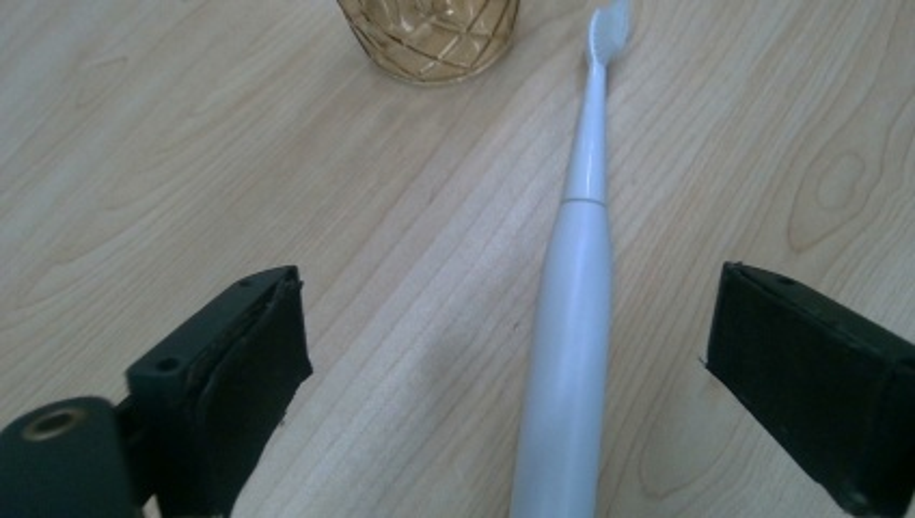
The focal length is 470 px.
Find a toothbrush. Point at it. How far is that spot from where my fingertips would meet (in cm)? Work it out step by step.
Where the fingertips would meet: pixel (497, 290), depth ≈ 11.4 cm
Toothbrush: pixel (557, 465), depth ≈ 14.2 cm
Ahead = object depth - fingertip depth = 14.2 - 11.4 = 2.8 cm
Right of the fingertips ≈ 2.1 cm
Down from the fingertips ≈ 5.5 cm
Straight-line distance = sqrt(ahead^2 + right^2 + down^2) = sqrt(2.8^2 + 2.1^2 + 5.5^2) = 6.5 cm
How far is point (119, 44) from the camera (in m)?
0.219
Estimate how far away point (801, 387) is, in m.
0.074
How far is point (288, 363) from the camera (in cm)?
8.7
